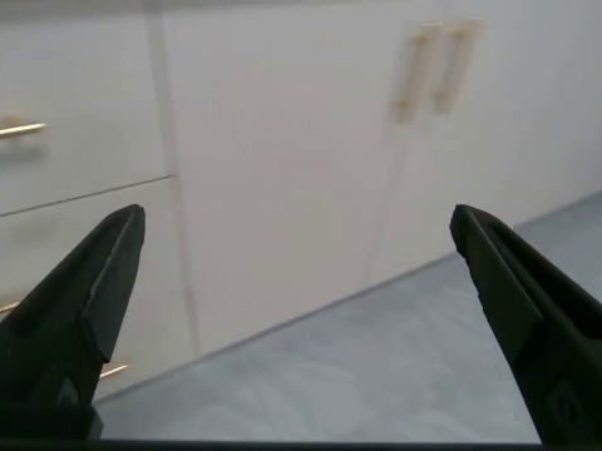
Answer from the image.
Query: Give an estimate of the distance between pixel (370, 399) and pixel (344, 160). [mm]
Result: 550 mm
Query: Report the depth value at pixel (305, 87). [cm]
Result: 53.3 cm
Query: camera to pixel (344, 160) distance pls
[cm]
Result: 67.1 cm
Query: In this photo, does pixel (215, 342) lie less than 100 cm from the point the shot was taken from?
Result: yep
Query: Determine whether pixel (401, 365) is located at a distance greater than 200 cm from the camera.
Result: nope
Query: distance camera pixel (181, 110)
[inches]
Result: 18.3 in
